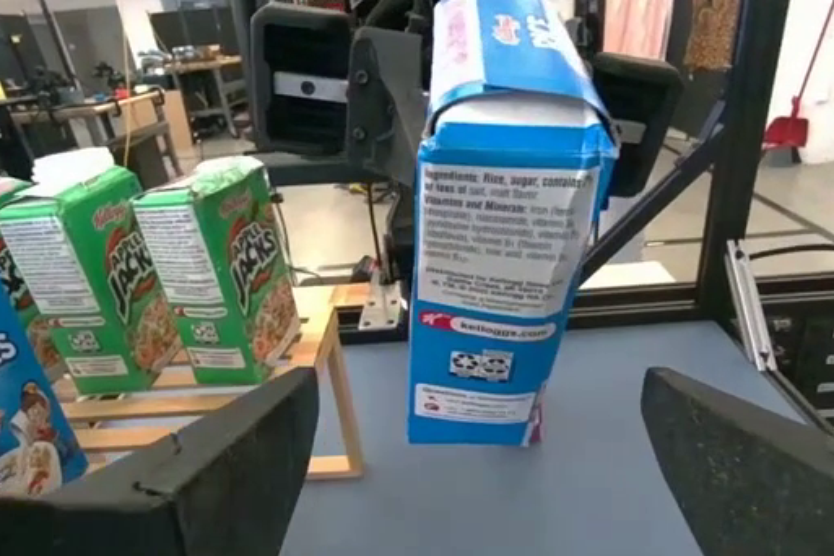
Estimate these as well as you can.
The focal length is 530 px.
The up/down offset of the green cereal box seen at x=205, y=217 from the tool axis, in the gripper's own frame, is 0.3 centimeters up.
In gripper coordinates, the vertical delta from the gripper's pointing axis to the blue box seen at x=519, y=152 is 4.7 centimeters up.
In the gripper's forward direction, the gap from the tips to the green cereal box seen at x=205, y=217 measures 16.8 centimeters.
